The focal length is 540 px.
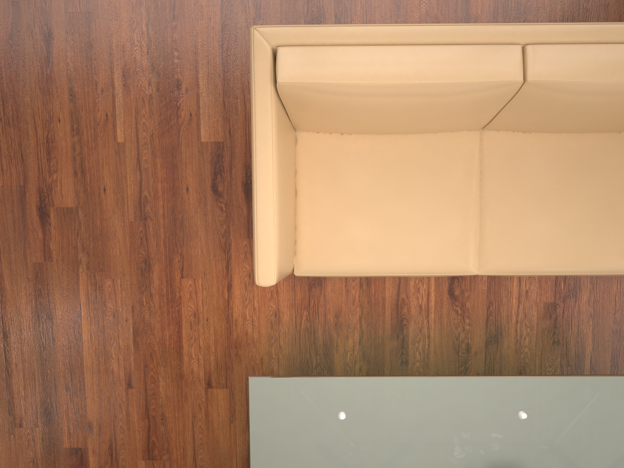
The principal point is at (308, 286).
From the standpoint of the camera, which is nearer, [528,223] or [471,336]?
[528,223]

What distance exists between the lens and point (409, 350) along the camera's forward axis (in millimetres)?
2674

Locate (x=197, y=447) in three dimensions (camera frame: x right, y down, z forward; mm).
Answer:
(-565, 821, 2736)

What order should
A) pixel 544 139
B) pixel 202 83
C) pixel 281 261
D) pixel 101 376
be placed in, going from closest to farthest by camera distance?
pixel 281 261
pixel 544 139
pixel 202 83
pixel 101 376

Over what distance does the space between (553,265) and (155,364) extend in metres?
1.89

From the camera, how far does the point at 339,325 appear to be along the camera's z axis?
2662 millimetres

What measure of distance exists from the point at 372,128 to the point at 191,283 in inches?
46.2

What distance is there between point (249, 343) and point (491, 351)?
1.20 metres

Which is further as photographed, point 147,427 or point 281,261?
point 147,427

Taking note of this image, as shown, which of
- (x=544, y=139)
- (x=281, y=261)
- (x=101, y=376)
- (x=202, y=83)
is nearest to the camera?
(x=281, y=261)

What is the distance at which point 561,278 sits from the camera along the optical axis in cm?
263

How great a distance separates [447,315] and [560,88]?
47.4 inches

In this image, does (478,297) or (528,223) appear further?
(478,297)

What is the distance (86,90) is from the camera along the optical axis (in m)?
2.54

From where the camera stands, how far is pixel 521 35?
1.74m

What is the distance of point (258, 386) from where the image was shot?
2123 mm

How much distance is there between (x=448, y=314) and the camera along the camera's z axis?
2653mm

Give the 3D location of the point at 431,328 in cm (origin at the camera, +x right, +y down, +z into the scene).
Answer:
(61, 21, 266)

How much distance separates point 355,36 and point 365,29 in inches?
1.6

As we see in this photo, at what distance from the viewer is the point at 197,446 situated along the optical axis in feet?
8.98

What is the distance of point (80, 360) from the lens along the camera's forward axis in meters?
2.69

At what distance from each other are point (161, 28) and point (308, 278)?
1.36 metres

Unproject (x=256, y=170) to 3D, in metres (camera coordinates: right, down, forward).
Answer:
(-0.17, -0.39, 1.80)
